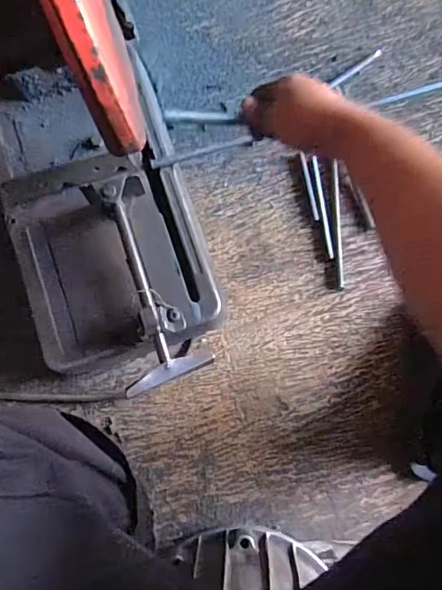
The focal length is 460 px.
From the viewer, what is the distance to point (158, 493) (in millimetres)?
657

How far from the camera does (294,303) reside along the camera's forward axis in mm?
693

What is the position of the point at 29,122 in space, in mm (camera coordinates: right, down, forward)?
(-277, -250, 672)

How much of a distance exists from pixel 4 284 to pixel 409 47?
0.757 m

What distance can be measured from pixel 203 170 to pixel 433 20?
0.461 metres

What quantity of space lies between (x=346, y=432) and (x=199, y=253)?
13.28 inches

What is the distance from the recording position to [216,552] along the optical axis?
2.012 ft

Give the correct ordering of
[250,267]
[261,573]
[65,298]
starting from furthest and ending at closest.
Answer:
[250,267] → [65,298] → [261,573]

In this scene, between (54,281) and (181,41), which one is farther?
(181,41)

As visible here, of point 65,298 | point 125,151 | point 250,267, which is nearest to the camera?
point 125,151

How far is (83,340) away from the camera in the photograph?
2.052 ft

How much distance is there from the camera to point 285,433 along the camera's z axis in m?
0.662

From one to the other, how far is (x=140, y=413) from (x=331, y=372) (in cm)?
29.0

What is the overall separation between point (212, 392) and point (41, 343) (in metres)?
0.250

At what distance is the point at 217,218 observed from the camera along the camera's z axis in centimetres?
71.7

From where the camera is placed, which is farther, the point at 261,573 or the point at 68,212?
the point at 68,212

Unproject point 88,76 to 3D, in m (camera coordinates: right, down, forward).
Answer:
(-0.083, -0.137, 0.290)

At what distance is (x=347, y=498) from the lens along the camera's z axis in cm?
64.8

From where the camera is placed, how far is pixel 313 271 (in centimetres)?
69.9

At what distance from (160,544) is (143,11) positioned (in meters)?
0.838

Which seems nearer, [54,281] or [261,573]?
[261,573]

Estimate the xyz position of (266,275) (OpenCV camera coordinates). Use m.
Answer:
(0.070, -0.030, 0.700)

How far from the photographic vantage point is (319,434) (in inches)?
26.12
